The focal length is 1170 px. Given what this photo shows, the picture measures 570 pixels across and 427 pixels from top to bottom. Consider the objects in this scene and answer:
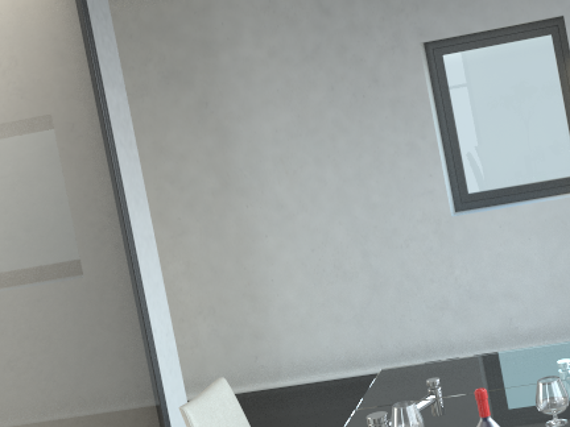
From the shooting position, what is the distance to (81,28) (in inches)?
216

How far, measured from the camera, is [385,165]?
7.29m

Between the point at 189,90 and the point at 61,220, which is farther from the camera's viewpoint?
the point at 189,90

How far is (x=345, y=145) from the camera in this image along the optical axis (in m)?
7.34

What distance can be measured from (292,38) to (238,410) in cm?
390

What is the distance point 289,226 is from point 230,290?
0.58 meters

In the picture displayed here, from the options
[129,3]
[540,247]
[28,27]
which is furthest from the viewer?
[129,3]

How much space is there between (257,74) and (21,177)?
2901mm

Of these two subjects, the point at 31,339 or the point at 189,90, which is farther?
the point at 189,90

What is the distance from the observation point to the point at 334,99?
7.32m

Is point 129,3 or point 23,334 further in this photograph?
point 129,3

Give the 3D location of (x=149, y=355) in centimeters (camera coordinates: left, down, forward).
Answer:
(63, 66, 566)

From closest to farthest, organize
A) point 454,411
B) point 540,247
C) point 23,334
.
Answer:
point 454,411 < point 23,334 < point 540,247

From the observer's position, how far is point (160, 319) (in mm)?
5830

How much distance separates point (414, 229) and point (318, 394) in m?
1.17

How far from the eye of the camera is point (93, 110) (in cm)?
547

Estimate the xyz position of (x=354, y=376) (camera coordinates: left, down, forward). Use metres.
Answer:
(-0.44, 1.03, 7.51)

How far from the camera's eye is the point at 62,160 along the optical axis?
511cm

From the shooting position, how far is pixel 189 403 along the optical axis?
3.63 m

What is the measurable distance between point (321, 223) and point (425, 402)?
3.61 meters

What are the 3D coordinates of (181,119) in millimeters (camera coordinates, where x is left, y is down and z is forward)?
(659, -609, 7595)

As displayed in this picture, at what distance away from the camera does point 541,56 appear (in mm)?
7156

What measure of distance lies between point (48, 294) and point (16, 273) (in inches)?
9.6
